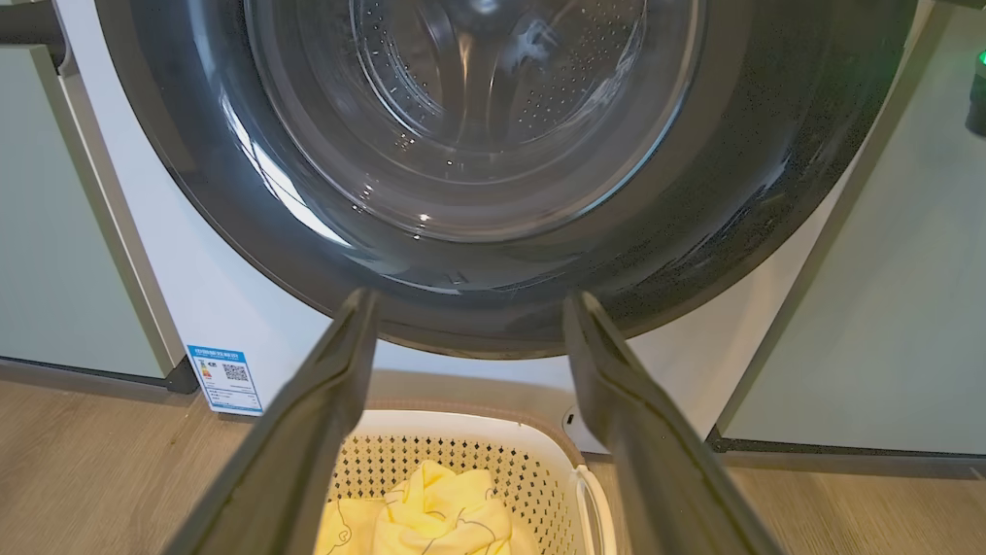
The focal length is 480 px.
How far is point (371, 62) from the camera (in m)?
0.350
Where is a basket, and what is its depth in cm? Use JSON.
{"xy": [547, 486], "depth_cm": 45.8}
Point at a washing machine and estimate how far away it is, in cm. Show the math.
Location: (478, 105)
Edges: (103, 173), (842, 173)
Size in pixels = 842 - 103 = 739 px
Real size ≈ 57.2 cm
Depth = focal length · real size / size in pixels = 480 · 57.2 / 739 = 37.2 cm
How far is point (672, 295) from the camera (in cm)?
36.4
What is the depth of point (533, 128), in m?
0.366
